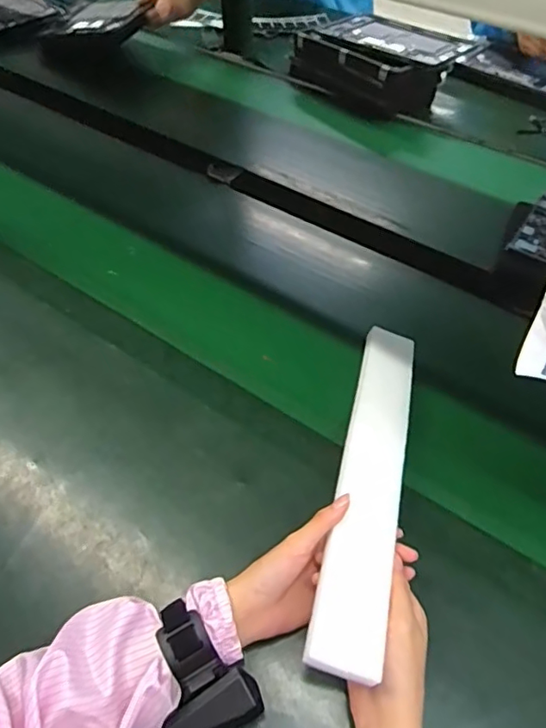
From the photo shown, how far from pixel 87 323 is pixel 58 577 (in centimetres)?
29.7

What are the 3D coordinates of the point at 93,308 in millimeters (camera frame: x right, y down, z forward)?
(-219, -68, 679)

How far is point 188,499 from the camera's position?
544 mm

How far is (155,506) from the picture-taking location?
0.538 m

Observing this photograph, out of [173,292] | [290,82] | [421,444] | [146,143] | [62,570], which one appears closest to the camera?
[62,570]

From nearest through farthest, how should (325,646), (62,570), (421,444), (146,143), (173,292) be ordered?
(325,646) → (62,570) → (421,444) → (173,292) → (146,143)

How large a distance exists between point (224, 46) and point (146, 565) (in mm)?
1140

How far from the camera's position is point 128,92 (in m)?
1.102

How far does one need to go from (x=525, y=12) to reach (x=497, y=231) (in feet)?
2.123

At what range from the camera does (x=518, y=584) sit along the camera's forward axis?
20.17 inches

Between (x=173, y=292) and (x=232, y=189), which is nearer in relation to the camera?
(x=173, y=292)

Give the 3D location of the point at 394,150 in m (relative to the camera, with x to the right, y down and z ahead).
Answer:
(0.218, -0.383, 0.997)

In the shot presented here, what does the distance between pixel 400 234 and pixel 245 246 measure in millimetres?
240

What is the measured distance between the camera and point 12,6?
4.054ft

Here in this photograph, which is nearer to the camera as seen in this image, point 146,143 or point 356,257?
point 356,257

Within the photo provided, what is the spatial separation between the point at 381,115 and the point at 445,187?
220mm

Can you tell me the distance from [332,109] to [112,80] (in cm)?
44.0

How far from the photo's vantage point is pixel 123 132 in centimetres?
95.2

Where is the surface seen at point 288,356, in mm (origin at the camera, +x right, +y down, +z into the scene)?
(19, -9, 666)

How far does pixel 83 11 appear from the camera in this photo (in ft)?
3.840

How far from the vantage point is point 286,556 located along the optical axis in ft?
1.469

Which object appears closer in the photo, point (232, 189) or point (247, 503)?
point (247, 503)

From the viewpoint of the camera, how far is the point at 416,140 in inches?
39.95
